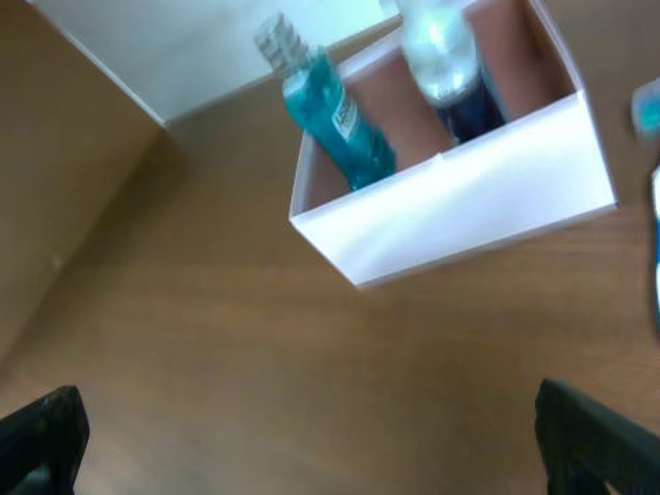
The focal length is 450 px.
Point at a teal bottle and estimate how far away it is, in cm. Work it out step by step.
Location: (321, 103)
Opposite edges: (296, 120), (344, 86)
Apparent size = √((344 − 296)² + (120 − 86)²) = 59 px
Real size ≈ 4.8 cm
Depth = focal length × real size / apparent size = 450 × 4.8 / 59 = 36.6 cm
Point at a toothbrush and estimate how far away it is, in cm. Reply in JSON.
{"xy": [656, 107], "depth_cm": 28.4}
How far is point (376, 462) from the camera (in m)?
0.277
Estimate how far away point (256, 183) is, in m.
0.605
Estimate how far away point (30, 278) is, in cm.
89.4
